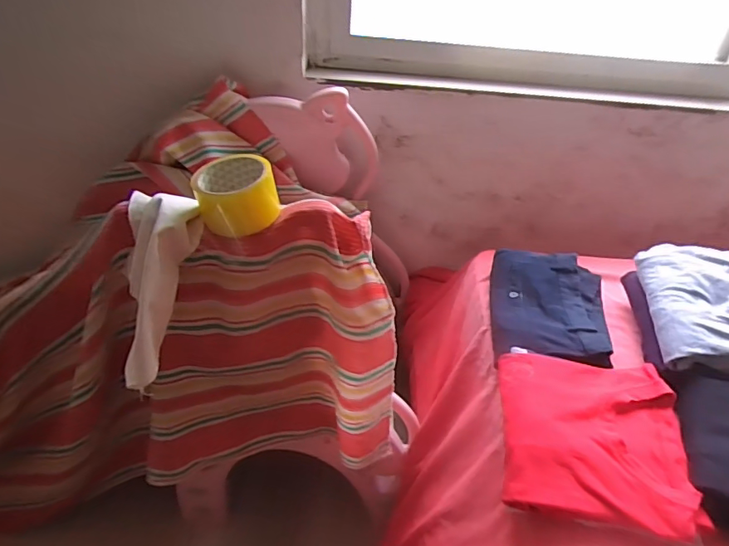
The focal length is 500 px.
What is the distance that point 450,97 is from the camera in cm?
97.7

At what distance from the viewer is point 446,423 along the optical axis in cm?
83.3

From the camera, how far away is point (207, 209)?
569mm

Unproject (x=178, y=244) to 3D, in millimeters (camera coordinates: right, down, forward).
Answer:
(-215, -33, 576)

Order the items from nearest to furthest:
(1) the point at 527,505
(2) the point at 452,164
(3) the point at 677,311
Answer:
1. (1) the point at 527,505
2. (3) the point at 677,311
3. (2) the point at 452,164

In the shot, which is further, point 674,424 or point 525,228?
point 525,228

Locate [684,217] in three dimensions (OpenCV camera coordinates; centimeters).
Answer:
(73.4, -12.7, 113.8)

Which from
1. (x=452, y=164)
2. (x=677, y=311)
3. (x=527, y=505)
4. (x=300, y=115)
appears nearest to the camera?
(x=527, y=505)

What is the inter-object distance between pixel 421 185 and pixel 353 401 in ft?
1.852

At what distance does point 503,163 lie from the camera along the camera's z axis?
1090 mm

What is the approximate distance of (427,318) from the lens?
1.070 meters

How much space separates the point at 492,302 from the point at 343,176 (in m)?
0.406

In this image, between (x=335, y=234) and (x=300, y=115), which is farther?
(x=300, y=115)

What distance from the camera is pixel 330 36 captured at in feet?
3.183

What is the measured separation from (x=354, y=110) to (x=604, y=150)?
0.555 m

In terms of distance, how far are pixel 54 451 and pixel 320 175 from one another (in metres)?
0.689

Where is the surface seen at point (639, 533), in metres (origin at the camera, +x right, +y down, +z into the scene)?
(0.306, 0.289, 0.551)

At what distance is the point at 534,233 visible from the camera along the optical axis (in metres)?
1.192

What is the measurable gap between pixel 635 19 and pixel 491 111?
0.341 metres

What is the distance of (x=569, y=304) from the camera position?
32.44 inches

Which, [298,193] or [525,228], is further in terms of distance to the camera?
[525,228]

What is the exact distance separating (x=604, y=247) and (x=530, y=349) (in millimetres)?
593

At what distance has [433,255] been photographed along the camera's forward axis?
1219 mm
